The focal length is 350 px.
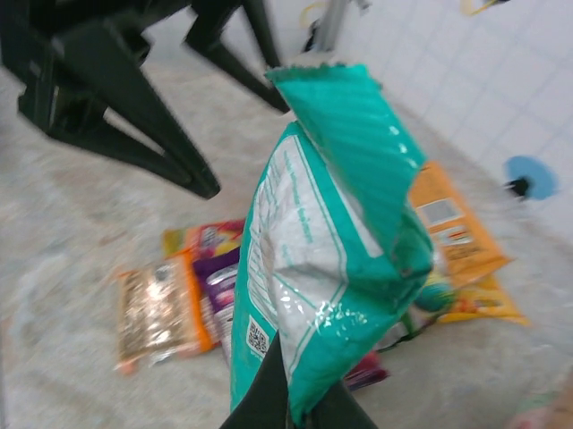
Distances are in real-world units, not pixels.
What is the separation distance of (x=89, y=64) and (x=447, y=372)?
0.39m

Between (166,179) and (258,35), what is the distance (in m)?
0.09

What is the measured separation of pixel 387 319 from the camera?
0.200ft

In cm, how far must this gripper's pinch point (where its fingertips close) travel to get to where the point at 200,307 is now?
24.5

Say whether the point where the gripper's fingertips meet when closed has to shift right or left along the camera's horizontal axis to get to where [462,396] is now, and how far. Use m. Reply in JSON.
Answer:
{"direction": "right", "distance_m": 0.165}

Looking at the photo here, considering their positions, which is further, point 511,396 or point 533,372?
point 533,372

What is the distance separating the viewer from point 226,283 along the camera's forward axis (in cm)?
31.4

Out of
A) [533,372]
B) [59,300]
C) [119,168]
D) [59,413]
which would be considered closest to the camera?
[59,413]

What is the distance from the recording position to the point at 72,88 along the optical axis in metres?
0.13

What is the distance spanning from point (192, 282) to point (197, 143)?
0.25 metres

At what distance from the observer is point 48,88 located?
12.9cm

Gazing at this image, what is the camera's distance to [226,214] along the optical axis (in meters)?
0.43

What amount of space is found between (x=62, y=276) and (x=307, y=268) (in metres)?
0.35

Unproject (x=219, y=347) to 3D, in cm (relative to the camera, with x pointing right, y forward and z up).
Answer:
(-6.4, 32.0, -12.1)

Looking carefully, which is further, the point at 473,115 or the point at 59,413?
the point at 473,115

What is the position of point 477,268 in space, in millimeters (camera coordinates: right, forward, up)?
(204, 378, -58)

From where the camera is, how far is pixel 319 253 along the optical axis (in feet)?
0.22

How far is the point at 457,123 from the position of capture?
66.9 centimetres

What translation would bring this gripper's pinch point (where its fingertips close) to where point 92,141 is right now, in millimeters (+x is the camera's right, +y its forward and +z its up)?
(-91, 61, 68)

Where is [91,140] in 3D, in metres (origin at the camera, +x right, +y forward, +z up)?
(-0.089, 0.156, 0.033)

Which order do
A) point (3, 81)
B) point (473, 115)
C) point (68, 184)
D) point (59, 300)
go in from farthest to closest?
1. point (473, 115)
2. point (3, 81)
3. point (68, 184)
4. point (59, 300)

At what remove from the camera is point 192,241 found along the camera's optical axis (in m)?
0.36

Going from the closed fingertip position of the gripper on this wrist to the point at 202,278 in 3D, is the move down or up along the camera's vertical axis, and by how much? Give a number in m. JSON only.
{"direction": "down", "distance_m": 0.023}

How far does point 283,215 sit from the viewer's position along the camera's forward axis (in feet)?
0.26

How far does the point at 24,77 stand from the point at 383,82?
2.503 feet

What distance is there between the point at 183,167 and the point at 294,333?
0.353 ft

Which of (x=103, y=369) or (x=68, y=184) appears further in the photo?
(x=68, y=184)
